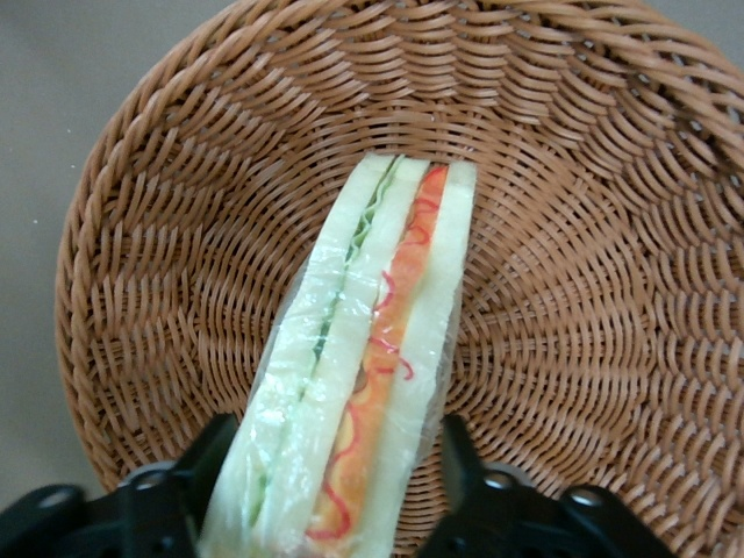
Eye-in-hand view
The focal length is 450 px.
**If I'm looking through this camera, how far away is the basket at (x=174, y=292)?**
Roughly 216 millimeters.

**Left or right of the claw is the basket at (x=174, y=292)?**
The answer is left.

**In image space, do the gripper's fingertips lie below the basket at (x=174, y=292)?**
Yes.

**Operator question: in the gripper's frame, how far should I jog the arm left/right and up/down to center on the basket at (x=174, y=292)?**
Move the gripper 84 millimeters to the left and 39 millimeters up.

